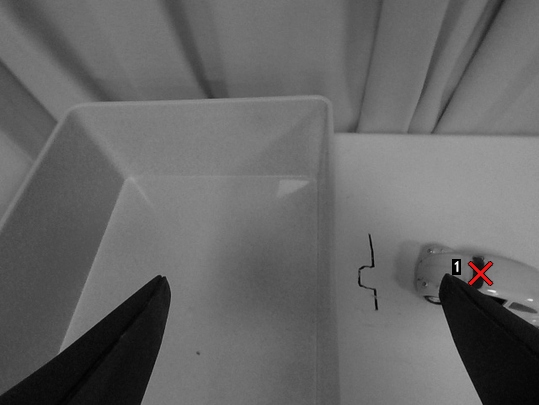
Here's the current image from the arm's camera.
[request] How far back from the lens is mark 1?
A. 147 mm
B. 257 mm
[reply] B. 257 mm
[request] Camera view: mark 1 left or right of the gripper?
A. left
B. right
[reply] B. right
